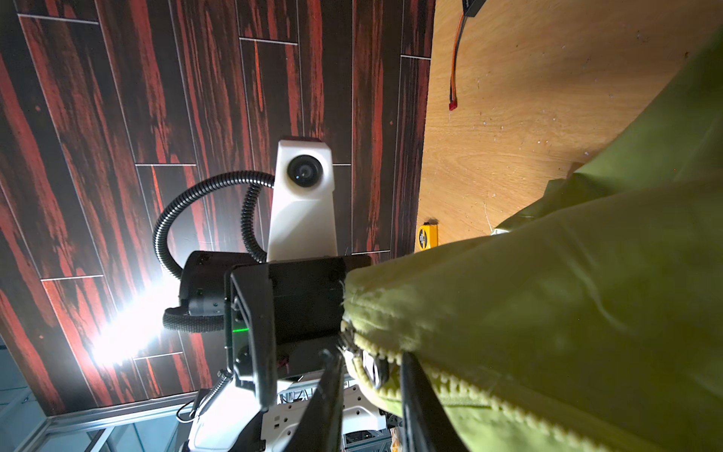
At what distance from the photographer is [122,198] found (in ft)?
1.74

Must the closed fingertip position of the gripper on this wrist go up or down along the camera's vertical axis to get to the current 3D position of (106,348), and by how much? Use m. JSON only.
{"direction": "down", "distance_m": 0.236}

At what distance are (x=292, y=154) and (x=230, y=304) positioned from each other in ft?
0.29

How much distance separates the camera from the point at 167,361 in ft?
2.18

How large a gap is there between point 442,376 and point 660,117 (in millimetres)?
230

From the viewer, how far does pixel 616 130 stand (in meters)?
0.21

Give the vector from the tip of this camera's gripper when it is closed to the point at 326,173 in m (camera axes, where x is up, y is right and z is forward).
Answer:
(0.080, -0.025, 0.064)

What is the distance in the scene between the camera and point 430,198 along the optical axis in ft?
1.79

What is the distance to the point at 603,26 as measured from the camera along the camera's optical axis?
0.22m

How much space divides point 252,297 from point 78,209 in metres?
0.66

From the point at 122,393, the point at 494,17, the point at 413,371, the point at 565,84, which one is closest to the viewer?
the point at 413,371

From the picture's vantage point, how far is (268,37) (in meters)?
0.51

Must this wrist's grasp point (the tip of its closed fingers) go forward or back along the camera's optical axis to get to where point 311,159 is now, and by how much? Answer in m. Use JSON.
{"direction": "forward", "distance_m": 0.060}

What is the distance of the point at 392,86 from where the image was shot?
1.942ft

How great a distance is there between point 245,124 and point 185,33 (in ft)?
0.56

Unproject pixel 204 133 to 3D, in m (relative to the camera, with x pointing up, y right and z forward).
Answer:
(0.178, -0.344, 0.529)

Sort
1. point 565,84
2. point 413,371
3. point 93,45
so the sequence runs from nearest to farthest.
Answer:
point 413,371 < point 565,84 < point 93,45

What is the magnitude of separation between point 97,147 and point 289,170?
601 millimetres

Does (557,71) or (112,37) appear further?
(112,37)

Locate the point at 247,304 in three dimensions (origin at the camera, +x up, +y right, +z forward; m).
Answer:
(-0.039, -0.062, 0.129)

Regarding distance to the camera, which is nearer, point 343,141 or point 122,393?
point 343,141

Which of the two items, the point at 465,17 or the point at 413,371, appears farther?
the point at 465,17

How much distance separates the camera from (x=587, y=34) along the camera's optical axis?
232 mm

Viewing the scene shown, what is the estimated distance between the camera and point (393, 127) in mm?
621

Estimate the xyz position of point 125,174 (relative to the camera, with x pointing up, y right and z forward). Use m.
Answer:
(0.094, -0.500, 0.518)

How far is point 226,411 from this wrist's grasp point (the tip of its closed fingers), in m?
0.31

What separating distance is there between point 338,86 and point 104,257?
62.7 cm
